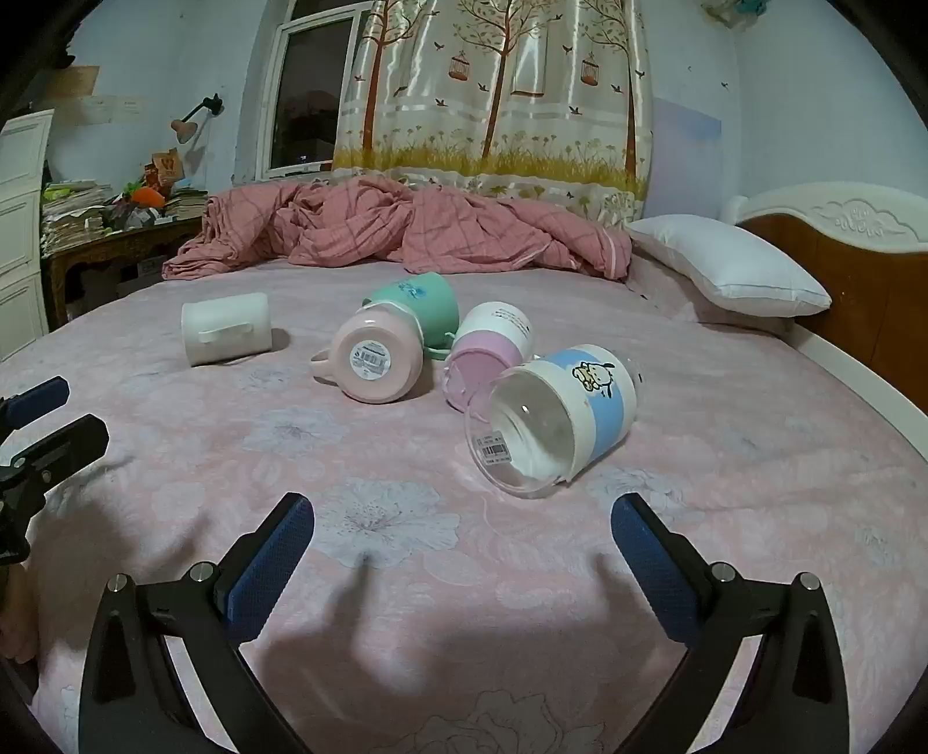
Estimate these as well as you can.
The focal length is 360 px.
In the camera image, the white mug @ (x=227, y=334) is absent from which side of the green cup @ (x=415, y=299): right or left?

right

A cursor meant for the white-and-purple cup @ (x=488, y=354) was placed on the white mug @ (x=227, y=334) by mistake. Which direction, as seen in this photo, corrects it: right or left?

right

